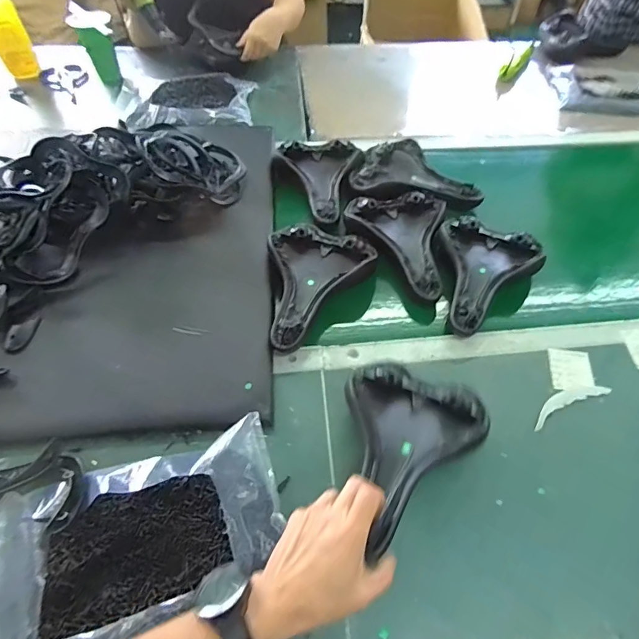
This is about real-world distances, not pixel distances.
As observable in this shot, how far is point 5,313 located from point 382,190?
623 millimetres

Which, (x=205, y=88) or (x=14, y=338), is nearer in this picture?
(x=14, y=338)

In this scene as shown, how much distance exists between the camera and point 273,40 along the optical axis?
1.147m

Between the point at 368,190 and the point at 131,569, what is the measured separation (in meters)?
0.678

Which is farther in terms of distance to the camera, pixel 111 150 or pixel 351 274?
pixel 111 150

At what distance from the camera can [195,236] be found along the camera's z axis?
0.806 meters

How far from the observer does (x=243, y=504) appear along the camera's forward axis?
0.496 m

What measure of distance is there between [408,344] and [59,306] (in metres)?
0.516

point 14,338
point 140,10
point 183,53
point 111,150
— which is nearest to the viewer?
point 14,338

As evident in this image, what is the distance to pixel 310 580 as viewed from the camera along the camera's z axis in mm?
377

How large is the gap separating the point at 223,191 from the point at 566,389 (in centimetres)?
65.8

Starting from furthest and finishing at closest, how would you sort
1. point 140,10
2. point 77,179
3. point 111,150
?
1. point 140,10
2. point 111,150
3. point 77,179

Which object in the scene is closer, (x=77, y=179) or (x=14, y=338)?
(x=14, y=338)

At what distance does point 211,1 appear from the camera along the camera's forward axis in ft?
3.879

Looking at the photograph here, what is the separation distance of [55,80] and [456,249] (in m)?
1.072

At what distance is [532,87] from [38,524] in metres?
1.530

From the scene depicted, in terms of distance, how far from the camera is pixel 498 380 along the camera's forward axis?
0.618 meters

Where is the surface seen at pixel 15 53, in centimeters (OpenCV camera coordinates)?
(-70.3, -62.1, 113.6)

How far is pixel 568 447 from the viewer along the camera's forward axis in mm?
548

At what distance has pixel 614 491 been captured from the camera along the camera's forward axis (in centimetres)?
51.0

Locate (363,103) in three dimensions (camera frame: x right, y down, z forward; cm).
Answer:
(13.5, -63.5, 133.5)

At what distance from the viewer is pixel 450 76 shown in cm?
126.6

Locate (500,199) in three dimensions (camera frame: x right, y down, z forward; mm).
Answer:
(687, -451, 1658)
